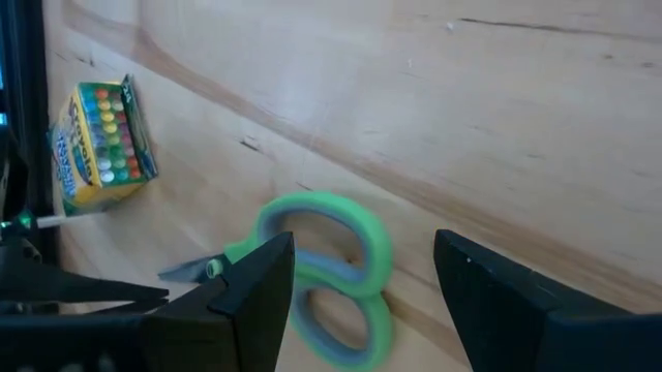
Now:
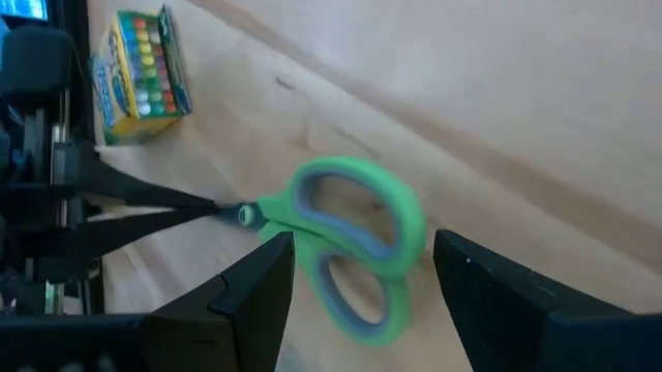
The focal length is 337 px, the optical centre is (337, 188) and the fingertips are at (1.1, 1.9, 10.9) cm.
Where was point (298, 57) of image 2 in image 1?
[262, 120]
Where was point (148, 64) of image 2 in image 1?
[111, 132]
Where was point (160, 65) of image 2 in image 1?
[124, 132]
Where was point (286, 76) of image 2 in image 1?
[251, 138]
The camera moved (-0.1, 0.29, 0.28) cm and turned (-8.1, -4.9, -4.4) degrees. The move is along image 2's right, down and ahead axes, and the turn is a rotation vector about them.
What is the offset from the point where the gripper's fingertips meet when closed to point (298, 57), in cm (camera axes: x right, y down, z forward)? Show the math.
Match in image 1: (262, 120)
Lens distortion: small
Without the rotation = (262, 120) rotated by (8.1, 4.9, 4.4) degrees = (297, 65)
Disparity in y = 65 - 57 = 8 px, too small to triangulate
Estimated depth ≈ 15.8 cm
Right of the camera = (x - centre x) · depth / focal length = (298 - 337) · 15.8 / 337 = -1.8 cm
Down from the camera = (y - centre y) · depth / focal length = (57 - 188) · 15.8 / 337 = -6.1 cm
From the fingertips = (right, down, depth) - fingertips = (-1.8, -6.1, 15.8) - (1.1, 1.9, 10.9) = (-2.9, -8.0, 4.9) cm
Is that point where the fingertips would close? no
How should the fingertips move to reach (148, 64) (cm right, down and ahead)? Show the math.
Match in image 1: (111, 132)
Lens distortion: small
Without the rotation = (111, 132) rotated by (8.1, 4.9, 4.4) degrees = (150, 70)
Disparity in y = 70 - 64 = 6 px, too small to triangulate
Estimated depth ≈ 23.1 cm
Right of the camera ≈ -13.1 cm
Down from the camera ≈ -8.6 cm
From the fingertips = (right, down, depth) - fingertips = (-13.1, -8.6, 23.1) - (1.1, 1.9, 10.9) = (-14.2, -10.5, 12.2) cm
Is that point where the fingertips would close? no
